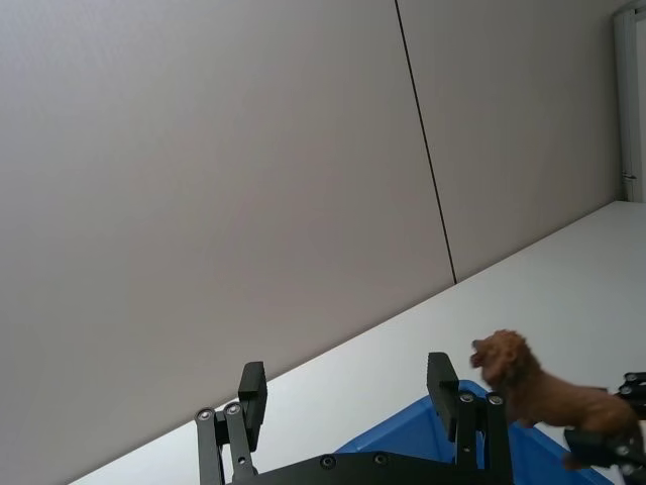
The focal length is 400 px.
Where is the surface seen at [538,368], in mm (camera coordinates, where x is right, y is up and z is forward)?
(121, -75, 224)

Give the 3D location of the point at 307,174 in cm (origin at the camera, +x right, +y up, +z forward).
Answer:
(-2.4, 8.5, 55.0)

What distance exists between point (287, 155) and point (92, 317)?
1.031 ft

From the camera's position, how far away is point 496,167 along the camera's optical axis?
67.4 cm

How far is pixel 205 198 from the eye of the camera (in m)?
0.50

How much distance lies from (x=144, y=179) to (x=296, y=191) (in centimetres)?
19.1

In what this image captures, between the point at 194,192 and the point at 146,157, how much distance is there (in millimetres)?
68

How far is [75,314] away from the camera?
1.533ft

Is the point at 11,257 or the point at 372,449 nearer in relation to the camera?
the point at 372,449

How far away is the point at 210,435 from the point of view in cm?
15.0

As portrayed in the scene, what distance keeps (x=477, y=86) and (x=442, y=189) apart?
0.565 feet

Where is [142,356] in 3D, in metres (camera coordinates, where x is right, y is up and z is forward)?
(-0.233, -0.153, 0.505)

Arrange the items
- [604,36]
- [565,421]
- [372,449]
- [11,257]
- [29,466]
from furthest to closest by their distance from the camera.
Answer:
[604,36]
[29,466]
[11,257]
[372,449]
[565,421]

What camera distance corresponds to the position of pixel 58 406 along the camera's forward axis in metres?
0.47

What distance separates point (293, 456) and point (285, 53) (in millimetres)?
486

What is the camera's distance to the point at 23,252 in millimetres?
437

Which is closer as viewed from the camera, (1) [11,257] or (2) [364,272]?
(1) [11,257]

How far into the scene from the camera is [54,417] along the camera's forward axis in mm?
475

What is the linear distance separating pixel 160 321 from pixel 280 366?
0.599ft

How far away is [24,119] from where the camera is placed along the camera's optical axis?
418 millimetres

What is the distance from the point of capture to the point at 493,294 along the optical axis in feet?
2.06

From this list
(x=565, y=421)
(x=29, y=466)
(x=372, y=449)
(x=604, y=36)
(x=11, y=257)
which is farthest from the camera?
(x=604, y=36)
